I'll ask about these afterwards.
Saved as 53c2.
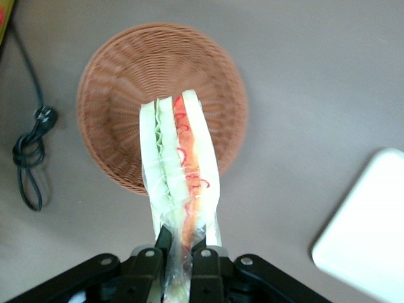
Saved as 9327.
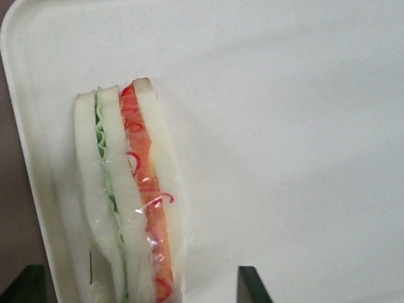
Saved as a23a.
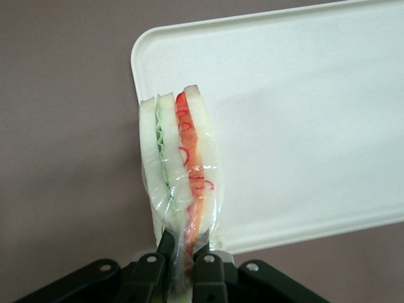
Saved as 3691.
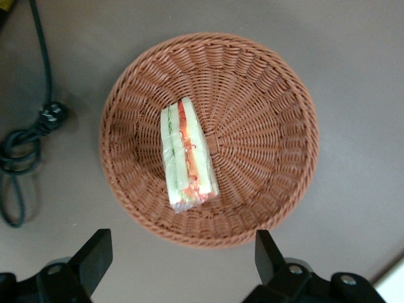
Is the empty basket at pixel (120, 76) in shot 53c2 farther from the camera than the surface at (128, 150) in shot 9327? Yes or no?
Yes.

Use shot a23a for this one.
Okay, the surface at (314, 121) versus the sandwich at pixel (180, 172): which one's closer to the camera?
The sandwich at pixel (180, 172).

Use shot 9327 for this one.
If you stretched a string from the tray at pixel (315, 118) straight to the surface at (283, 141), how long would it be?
0.028 m.

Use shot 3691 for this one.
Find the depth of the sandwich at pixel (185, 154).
0.284 m.

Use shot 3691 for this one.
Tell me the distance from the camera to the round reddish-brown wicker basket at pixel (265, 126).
0.355 m.

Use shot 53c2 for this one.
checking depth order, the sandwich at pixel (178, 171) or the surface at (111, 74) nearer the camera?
The sandwich at pixel (178, 171).

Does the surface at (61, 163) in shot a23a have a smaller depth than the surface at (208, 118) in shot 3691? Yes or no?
Yes.

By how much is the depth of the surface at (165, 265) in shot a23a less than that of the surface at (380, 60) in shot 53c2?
0.300 m.

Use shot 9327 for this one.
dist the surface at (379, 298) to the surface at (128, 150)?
0.242 m.

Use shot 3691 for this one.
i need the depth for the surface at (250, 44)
0.301 m.

